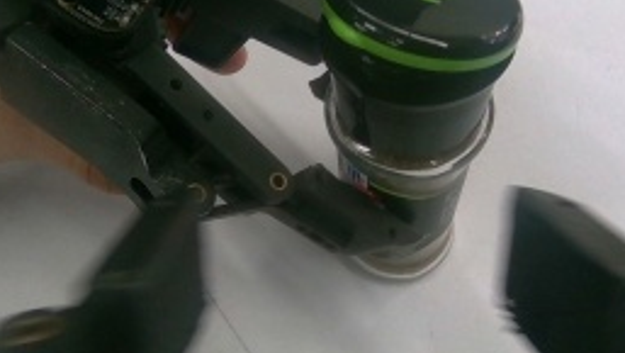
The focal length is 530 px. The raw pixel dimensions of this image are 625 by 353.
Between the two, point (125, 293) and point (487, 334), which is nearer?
point (125, 293)

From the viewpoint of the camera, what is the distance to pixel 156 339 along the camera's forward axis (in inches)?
2.72

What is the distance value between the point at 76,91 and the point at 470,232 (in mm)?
145

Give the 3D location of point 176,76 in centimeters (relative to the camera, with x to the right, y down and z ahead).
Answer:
(-3.1, -2.3, 12.2)

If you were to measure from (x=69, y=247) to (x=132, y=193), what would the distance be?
101 mm

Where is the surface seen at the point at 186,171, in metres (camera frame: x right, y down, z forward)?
(-0.030, -0.001, 0.124)

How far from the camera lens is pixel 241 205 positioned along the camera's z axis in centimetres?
13.3

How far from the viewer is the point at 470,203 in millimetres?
204

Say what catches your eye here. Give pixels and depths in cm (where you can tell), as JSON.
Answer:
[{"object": "small glass jar", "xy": [407, 161]}, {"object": "black lid", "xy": [419, 6], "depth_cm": 10.2}]

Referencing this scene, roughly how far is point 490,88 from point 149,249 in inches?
2.93

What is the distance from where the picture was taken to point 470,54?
97mm

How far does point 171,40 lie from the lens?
0.559 ft

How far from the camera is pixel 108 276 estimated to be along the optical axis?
2.67 inches

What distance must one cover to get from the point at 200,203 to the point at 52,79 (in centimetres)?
4.0

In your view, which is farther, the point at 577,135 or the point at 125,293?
the point at 577,135

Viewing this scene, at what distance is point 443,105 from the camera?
0.105 metres

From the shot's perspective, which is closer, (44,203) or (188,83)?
(188,83)

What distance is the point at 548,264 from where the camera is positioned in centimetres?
8.1
